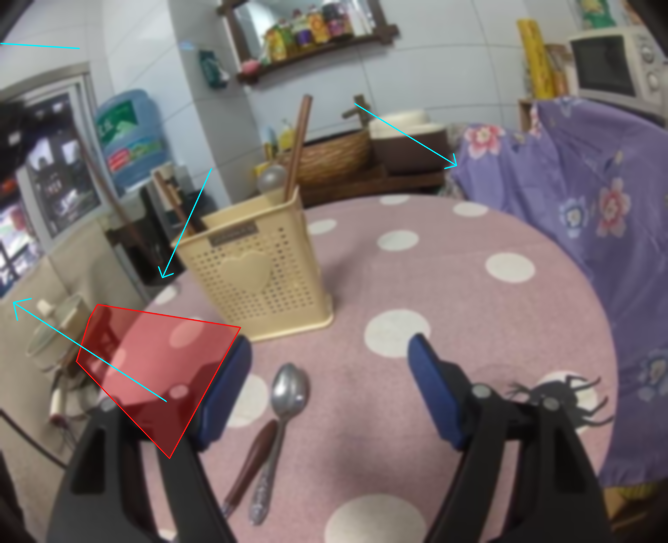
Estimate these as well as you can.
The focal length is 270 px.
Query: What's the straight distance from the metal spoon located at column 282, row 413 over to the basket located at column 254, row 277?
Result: Approximately 14.0 cm
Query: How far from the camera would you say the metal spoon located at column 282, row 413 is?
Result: Approximately 22.0 cm
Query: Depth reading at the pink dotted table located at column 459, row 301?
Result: Approximately 28.4 cm
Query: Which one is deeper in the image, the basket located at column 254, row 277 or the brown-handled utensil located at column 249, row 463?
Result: The basket
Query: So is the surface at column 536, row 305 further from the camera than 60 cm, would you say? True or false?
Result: False
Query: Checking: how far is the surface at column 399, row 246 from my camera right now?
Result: Approximately 41.7 cm
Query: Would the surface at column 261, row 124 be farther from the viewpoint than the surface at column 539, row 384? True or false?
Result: True
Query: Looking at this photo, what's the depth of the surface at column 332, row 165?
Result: Approximately 81.9 cm
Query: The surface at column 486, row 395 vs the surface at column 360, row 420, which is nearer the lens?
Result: The surface at column 486, row 395
